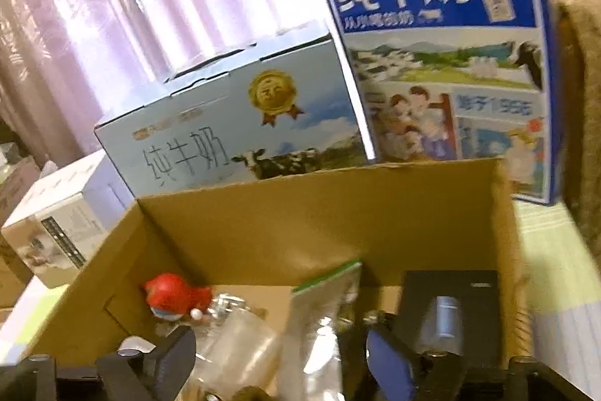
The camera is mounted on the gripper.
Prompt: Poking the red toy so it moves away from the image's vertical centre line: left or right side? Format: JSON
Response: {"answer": "right"}

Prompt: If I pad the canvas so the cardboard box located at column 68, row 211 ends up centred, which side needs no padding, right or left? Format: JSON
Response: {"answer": "right"}

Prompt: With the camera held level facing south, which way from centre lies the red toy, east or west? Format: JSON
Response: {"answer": "east"}

